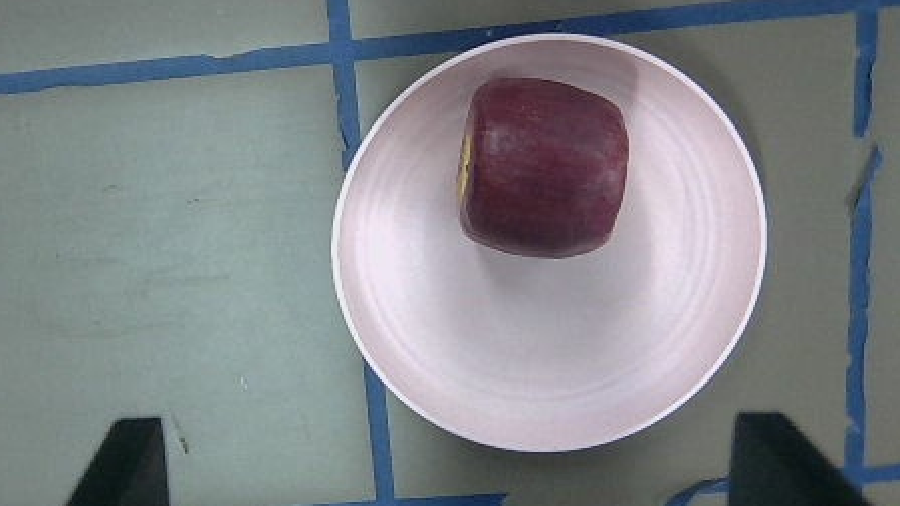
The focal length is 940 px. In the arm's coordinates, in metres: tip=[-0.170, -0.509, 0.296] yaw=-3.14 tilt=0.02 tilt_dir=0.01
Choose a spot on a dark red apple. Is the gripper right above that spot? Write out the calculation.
Dark red apple: pixel (543, 163)
Where the gripper would land: (427, 167)
Gap right in the picture ≈ 0.045 m
Gap up in the picture ≈ 0.012 m
Picture right, in the arm's axes = (cos(yaw), sin(yaw)) = (cos(-3.14), sin(-3.14)) = (-1.000, -0.002)
Picture up, in the arm's axes = (-sin(yaw), cos(yaw)) = (0.002, -1.000)
Move = gap right * picture right + gap up * picture up = 0.045 * (-1.000, -0.002) + 0.012 * (0.002, -1.000) = (-0.045, -0.012) m
Goal = tip + move = (-0.170, -0.509) + (-0.045, -0.012) = (-0.215, -0.521) m
Length of the move = sqrt((-0.045)^2 + (-0.012)^2) = 0.047 m
Lined up (within 0.02 m)? 0.047 >= 0.02, so no
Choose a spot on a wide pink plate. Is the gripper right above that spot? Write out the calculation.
Wide pink plate: pixel (543, 358)
Where the gripper would land: (427, 167)
Gap right in the picture ≈ 0.056 m
Gap up in the picture ≈ -0.097 m
Picture right, in the arm's axes = (cos(yaw), sin(yaw)) = (cos(-3.14), sin(-3.14)) = (-1.000, -0.002)
Picture up, in the arm's axes = (-sin(yaw), cos(yaw)) = (0.002, -1.000)
Move = gap right * picture right + gap up * picture up = 0.056 * (-1.000, -0.002) + (-0.097) * (0.002, -1.000) = (-0.056, 0.097) m
Goal = tip + move = (-0.170, -0.509) + (-0.056, 0.097) = (-0.226, -0.412) m
Length of the move = sqrt((-0.056)^2 + 0.097^2) = 0.112 m
Lined up (within 0.02 m)? 0.112 >= 0.02, so no
